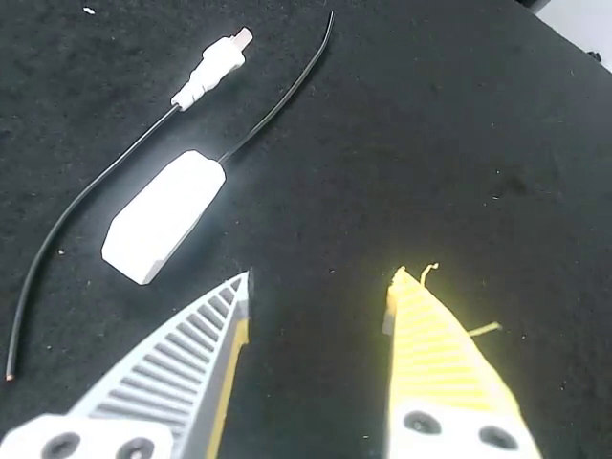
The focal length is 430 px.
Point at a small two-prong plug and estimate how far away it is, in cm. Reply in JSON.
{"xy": [210, 69], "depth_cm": 20.3}
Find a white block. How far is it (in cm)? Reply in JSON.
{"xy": [162, 218], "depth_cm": 15.2}
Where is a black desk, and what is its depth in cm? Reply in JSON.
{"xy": [429, 143], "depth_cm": 26.5}
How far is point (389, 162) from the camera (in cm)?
24.3
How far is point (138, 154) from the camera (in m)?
0.192
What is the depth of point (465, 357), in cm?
9.2
